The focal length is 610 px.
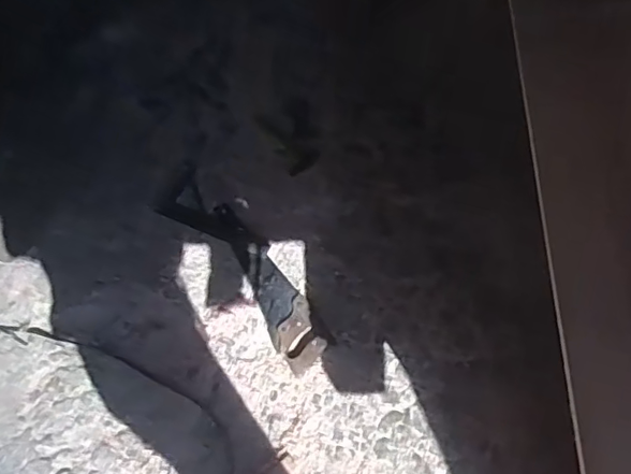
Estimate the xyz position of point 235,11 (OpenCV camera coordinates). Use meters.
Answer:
(-0.233, -0.694, 1.951)

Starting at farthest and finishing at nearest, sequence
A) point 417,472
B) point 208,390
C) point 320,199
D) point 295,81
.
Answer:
1. point 295,81
2. point 320,199
3. point 208,390
4. point 417,472

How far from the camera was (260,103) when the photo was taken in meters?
1.831

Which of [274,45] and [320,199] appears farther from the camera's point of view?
[274,45]

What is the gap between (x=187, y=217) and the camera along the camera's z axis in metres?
1.639

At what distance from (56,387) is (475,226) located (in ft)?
3.451

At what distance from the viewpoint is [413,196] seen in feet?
5.152

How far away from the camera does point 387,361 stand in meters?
1.366

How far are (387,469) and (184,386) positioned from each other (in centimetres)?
49.2

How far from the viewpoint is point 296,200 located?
5.251ft

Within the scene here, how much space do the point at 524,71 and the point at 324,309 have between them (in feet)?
2.656

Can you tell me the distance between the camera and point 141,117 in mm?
1845

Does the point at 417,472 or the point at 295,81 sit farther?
the point at 295,81

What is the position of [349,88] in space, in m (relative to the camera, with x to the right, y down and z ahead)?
(0.107, -0.423, 1.760)

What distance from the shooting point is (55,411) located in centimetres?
142.6

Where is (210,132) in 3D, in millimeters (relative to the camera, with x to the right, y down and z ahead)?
(-288, -296, 1805)

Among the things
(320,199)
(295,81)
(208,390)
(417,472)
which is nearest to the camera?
(417,472)

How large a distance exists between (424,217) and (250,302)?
480 millimetres

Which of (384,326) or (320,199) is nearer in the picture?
(384,326)

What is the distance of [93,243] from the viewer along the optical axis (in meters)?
1.651

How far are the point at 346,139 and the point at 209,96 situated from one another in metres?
0.451

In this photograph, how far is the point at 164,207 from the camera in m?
1.665

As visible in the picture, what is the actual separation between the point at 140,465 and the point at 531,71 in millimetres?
1107
